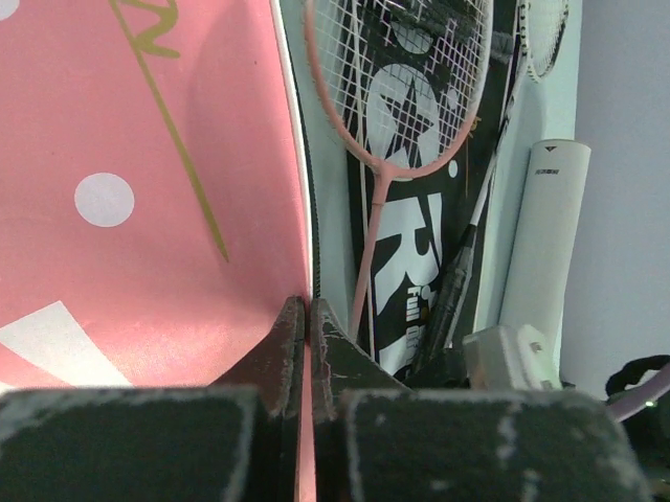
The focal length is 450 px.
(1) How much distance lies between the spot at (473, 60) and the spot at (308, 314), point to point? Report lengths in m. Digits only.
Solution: 0.385
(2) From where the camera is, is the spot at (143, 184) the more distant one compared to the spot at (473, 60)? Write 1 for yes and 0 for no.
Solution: 0
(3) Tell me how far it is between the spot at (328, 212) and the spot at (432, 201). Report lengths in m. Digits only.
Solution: 0.122
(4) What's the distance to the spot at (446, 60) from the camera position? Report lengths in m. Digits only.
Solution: 0.401
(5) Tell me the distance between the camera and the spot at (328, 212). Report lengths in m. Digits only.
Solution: 0.329
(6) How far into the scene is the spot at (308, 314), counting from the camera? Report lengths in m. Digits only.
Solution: 0.126
